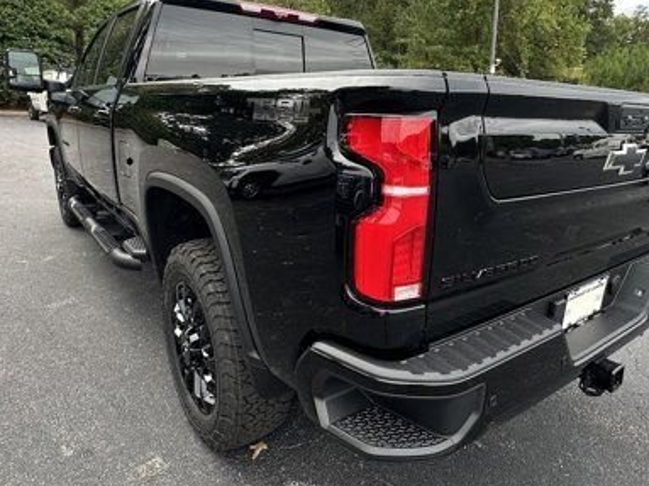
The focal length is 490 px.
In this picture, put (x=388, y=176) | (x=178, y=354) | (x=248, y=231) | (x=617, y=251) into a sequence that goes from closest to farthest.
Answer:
(x=388, y=176) < (x=248, y=231) < (x=617, y=251) < (x=178, y=354)

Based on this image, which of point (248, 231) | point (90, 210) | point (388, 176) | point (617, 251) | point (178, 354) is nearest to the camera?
point (388, 176)

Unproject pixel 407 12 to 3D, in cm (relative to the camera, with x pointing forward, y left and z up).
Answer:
(2124, -385, 1052)

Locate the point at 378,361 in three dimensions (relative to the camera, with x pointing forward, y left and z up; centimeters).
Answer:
(135, -16, -32)

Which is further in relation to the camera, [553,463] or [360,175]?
[553,463]

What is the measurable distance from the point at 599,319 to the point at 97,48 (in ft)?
13.5

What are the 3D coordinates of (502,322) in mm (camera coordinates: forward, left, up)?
(1535, -583, -257)

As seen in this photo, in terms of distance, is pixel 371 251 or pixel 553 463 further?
pixel 553 463

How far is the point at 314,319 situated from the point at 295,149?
49cm

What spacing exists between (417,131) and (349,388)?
805mm

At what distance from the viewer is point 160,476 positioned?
213 cm

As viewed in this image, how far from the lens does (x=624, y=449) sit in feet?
7.05

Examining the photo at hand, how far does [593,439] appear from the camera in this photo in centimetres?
222

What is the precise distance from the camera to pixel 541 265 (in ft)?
5.28

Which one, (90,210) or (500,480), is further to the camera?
(90,210)

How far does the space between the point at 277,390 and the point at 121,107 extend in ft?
6.04

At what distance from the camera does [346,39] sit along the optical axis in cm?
334

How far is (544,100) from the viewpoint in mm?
1396

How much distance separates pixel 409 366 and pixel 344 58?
8.53 feet

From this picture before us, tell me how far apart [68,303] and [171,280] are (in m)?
1.78

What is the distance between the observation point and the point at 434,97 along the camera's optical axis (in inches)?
46.8

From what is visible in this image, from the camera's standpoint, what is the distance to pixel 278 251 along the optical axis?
1.52 meters

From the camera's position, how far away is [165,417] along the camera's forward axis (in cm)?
248
